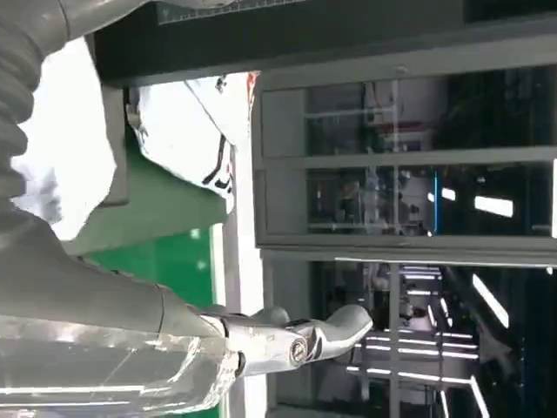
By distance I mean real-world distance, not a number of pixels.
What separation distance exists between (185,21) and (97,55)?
0.371ft

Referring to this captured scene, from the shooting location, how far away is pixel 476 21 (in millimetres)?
289

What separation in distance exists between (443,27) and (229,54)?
0.617ft

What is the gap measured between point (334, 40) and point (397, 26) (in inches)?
2.05

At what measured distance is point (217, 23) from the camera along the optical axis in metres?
0.36

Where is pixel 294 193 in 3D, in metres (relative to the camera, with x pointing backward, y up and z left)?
(-2.543, 0.102, -0.108)

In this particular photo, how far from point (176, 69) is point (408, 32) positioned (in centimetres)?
22.2

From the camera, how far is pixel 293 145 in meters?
2.53

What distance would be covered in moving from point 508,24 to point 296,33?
0.17 m

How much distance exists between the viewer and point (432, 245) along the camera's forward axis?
2.22 m

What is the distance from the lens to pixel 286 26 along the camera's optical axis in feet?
1.11

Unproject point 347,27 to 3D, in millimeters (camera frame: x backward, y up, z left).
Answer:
(-320, 155, -59)

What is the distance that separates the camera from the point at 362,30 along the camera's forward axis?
1.037ft

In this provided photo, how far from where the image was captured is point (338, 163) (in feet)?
7.92

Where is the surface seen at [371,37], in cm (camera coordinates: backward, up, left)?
(-31.5, 14.3, -7.8)

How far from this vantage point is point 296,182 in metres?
2.53

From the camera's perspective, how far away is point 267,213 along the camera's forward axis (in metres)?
2.58
